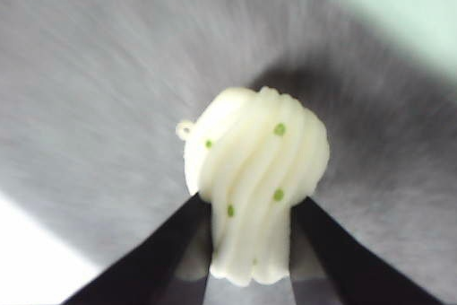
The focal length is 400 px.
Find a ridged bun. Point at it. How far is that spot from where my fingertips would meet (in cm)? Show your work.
Where the fingertips would meet: pixel (250, 196), depth: about 12.3 cm
Ridged bun: pixel (257, 191), depth: about 10.2 cm
Forward = object depth - fingertip depth = 10.2 - 12.3 = -2.1 cm
Right of the fingertips: about 0.2 cm
Down from the fingertips: about -0.6 cm
Total distance = sqrt(forward^2 + right^2 + down^2) = sqrt((-2.1)^2 + 0.2^2 + (-0.6)^2) = 2.2 cm
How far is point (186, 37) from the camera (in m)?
0.15
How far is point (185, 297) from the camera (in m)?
0.09
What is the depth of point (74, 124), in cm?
15.8
